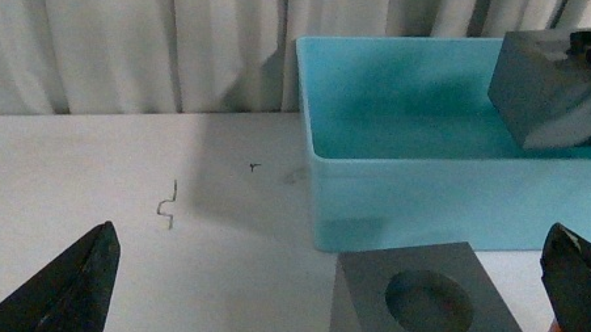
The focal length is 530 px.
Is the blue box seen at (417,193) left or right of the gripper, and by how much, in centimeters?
10.2 right

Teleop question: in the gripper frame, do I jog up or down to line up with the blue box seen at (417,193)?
down

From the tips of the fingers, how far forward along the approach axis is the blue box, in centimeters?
24.0

